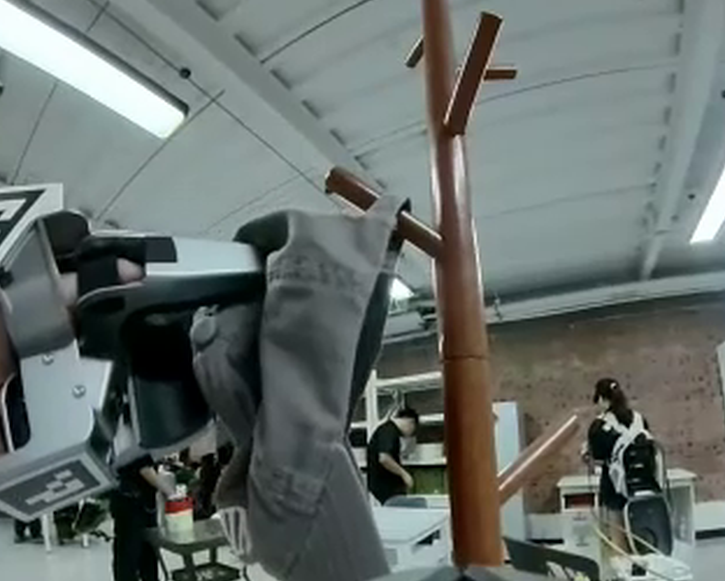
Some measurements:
> Is the point at (679, 277) nearer than 1 m to the camera or not? True or false?
False.
> Is the point at (549, 161) nearer than 3.9 m to the camera or not? True or false?
True.
> Is the point at (563, 375) nearer than 7 m to the camera or not? True or false?
True.
> Is the point at (698, 187) nearer than 3 m to the camera or not? True or false?
True.
> Is the point at (721, 247) nearer than 1 m to the camera or not? True or false?
False.
